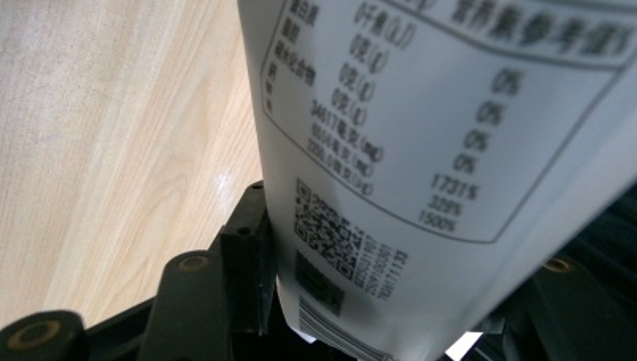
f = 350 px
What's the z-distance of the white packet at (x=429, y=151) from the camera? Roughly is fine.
Roughly 0.05 metres from the viewpoint.
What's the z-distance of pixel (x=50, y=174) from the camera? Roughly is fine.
Roughly 0.17 metres from the viewpoint.
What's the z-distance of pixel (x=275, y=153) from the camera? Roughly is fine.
Roughly 0.07 metres from the viewpoint.
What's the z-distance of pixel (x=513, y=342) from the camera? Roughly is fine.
Roughly 0.07 metres from the viewpoint.
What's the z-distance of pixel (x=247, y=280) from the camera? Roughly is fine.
Roughly 0.08 metres from the viewpoint.
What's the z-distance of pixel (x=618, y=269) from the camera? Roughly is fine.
Roughly 1.85 metres from the viewpoint.
